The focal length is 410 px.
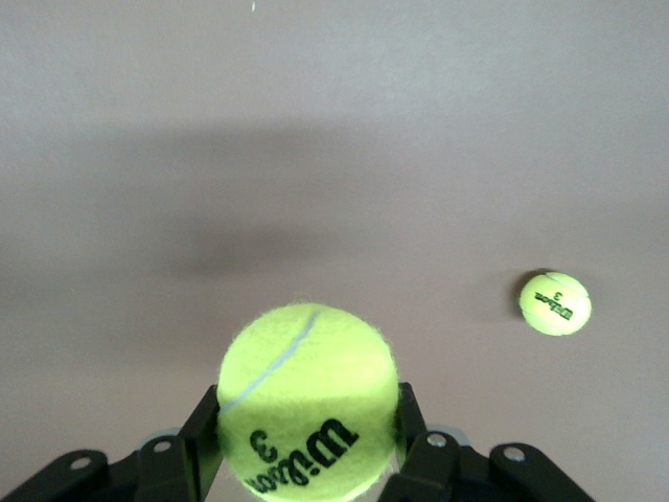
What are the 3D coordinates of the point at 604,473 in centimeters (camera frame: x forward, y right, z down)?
(57.3, 38.3, 31.5)

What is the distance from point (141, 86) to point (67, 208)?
0.16m

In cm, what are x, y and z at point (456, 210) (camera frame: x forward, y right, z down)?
(43.9, 12.9, -4.6)

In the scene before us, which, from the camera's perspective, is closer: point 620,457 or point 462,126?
point 462,126

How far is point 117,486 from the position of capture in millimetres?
102

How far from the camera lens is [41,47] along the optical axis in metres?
0.38

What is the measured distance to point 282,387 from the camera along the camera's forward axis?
11.5 centimetres

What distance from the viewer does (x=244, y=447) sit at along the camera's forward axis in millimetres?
117

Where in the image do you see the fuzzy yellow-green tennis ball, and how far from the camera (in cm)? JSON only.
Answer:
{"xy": [309, 404], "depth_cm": 11.3}

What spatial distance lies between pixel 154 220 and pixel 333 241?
19.9 centimetres

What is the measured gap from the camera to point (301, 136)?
41.2cm

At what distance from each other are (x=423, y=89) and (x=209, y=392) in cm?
35.4

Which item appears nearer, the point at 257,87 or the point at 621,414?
the point at 257,87

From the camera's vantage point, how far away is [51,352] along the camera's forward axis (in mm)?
501

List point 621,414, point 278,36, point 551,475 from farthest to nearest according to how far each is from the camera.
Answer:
point 621,414 > point 278,36 > point 551,475

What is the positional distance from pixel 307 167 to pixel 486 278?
240 mm

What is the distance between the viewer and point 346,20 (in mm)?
376

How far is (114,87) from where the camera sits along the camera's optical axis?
0.40 meters
